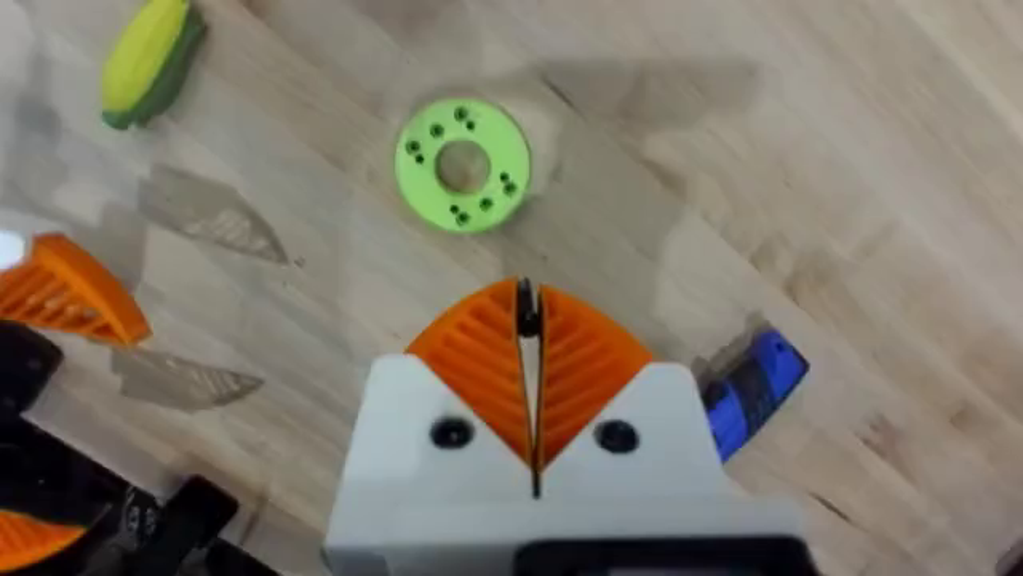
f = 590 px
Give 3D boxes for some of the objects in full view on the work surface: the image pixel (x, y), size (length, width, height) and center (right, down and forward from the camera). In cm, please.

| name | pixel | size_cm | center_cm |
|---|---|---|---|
| green ring with holes | [421, 140] | [8.7, 8.3, 1.9] | [-3.2, -8.2, 39.3] |

